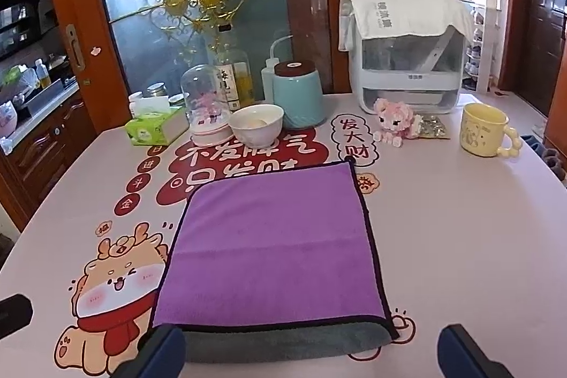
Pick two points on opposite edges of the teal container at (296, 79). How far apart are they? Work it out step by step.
Actual size ≈ 10.2 cm
Edges: (273, 98), (322, 90)
Apparent size = √((322 − 273)² + (98 − 90)²) = 50 px
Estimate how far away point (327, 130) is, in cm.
67.0
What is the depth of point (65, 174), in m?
0.680
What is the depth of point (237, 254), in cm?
43.7
